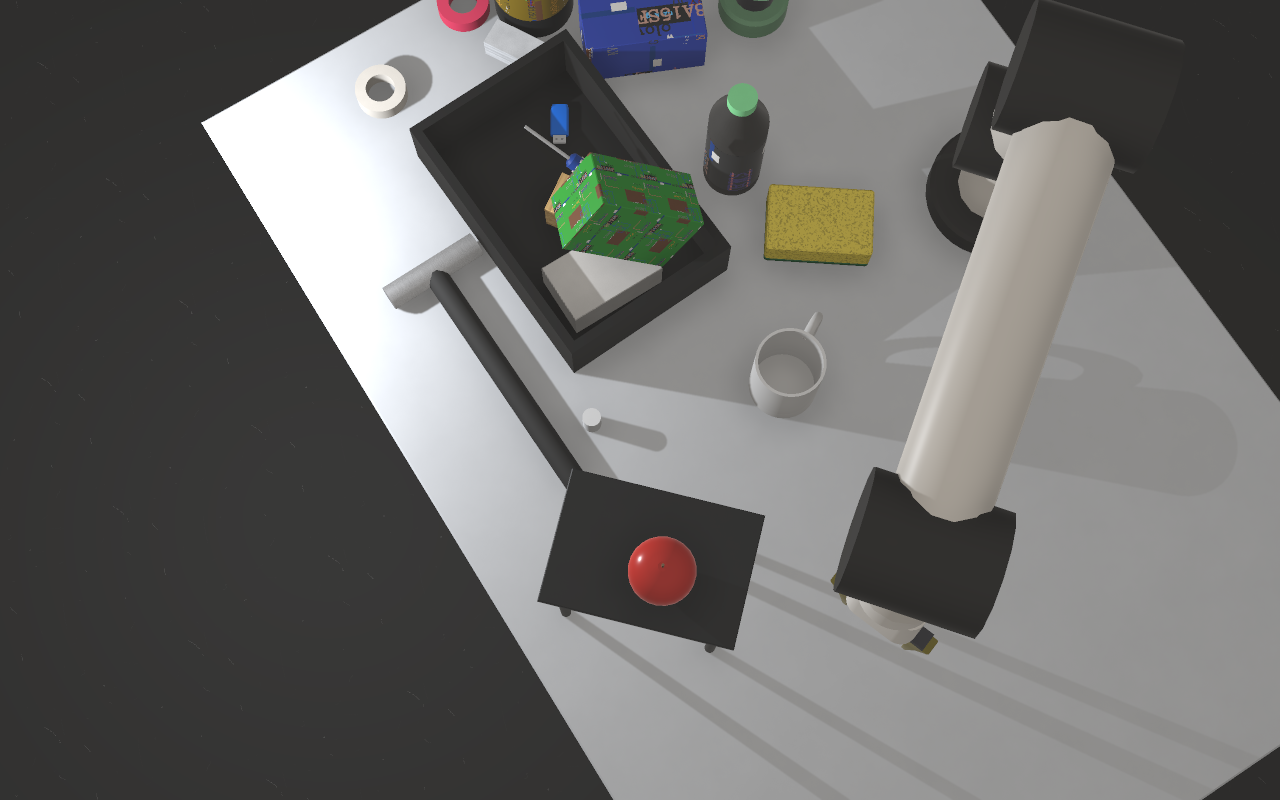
The box at (596, 285) appears at a camera distance of 1.73 metres.
The z-distance from the camera to the bottle at (735, 141) is 1.67 metres.
The estimated depth of the block at (509, 42) from the camera is 1.82 metres.
From where the picture was taken, the spot at pixel (754, 688) is about 1.68 metres away.
The spot at pixel (367, 142) has a depth from the camera of 1.82 metres.
The estimated depth of the spot at pixel (655, 22) from the camera is 1.77 metres.
